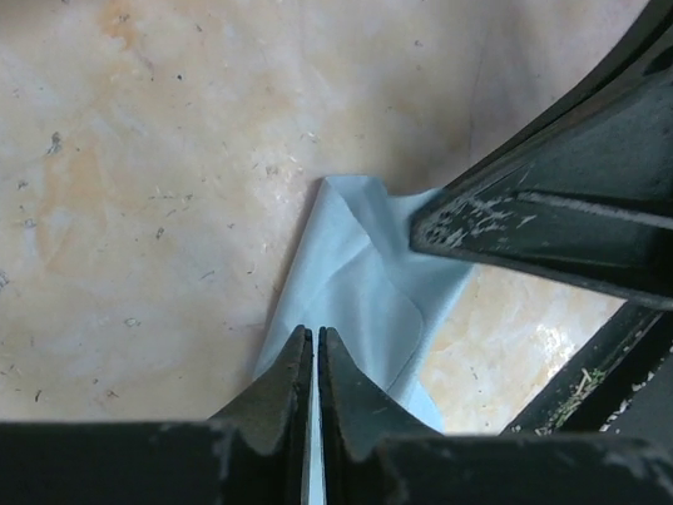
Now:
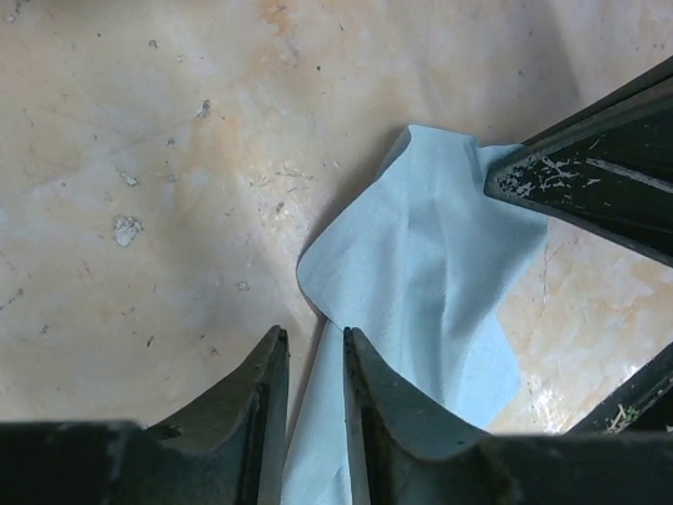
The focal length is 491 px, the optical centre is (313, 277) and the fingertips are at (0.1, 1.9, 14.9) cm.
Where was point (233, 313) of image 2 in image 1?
[127, 352]
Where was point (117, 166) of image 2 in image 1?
out of view
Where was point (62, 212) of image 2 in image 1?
out of view
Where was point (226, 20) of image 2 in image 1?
[61, 42]
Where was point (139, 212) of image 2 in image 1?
[0, 265]
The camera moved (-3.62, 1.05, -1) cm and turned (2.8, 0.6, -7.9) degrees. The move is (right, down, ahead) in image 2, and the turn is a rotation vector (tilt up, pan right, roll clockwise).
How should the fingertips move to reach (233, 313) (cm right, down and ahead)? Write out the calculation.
Match in image 1: (127, 352)
Lens distortion: small
With the camera's turn undone = (127, 352) rotated by (-2.8, -0.6, 7.9) degrees = (109, 350)
Shift in x = 109 − 233 = -124 px
Pixels from centre = 109 − 313 = -204 px
Depth = (focal length × move right − pixels from centre × move ahead) / shift = (491 × (-3.62) − (-204) × (-1)) / (-124) = (-1777.42 − 204) / (-124) = -1981.42 / (-124) = 16.0 cm
Right of the camera = (x − centre x) × depth / focal length = (233 − 313) × 16.0 / 491 = -2.6 cm
Down from the camera = (y − centre y) × depth / focal length = (313 − 277) × 16.0 / 491 = 1.2 cm
Offset = (right, down, depth) − fingertips = (-2.6, 1.2, 16.0) − (0.1, 1.9, 14.9) = (-2.7, -0.7, 1.1) cm
Would closing now pinch that exact spot? maybe
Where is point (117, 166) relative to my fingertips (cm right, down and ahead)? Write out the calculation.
Match in image 1: out of view, so can't triangulate
Estimated depth ≈ 14.0 cm
Right of the camera = (x − centre x) × depth / focal length = (117 − 313) × 14.0 / 491 = -5.6 cm
Down from the camera = (y − centre y) × depth / focal length = (166 − 277) × 14.0 / 491 = -3.2 cm
Offset = (right, down, depth) − fingertips = (-5.6, -3.2, 14.0) − (0.1, 1.9, 14.9) = (-5.7, -5.1, -0.9) cm
Would closing now pinch that exact spot? no
